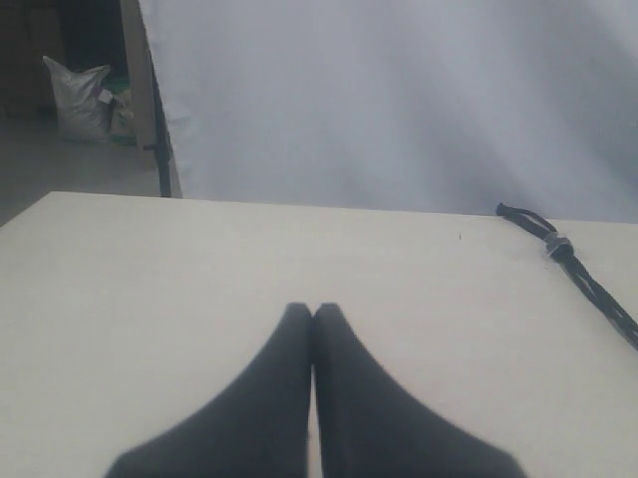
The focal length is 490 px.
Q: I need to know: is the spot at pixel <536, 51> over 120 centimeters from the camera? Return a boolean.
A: false
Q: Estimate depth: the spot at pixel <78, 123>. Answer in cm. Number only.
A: 296.5
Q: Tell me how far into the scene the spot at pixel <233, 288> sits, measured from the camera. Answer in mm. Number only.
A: 540
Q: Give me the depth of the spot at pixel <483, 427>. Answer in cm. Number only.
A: 36.7
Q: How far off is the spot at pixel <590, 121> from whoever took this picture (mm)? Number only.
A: 762
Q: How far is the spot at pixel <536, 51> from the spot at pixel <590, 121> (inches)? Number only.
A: 5.6
